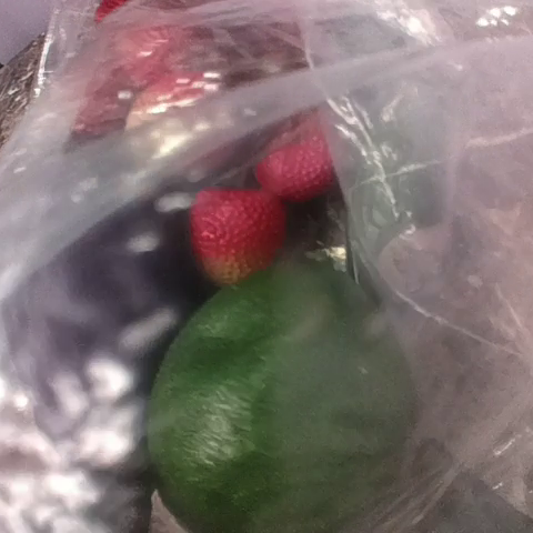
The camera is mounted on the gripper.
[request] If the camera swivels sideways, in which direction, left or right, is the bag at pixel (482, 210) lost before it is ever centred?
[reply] Left.
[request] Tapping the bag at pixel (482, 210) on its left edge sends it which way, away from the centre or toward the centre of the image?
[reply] Away from the centre.
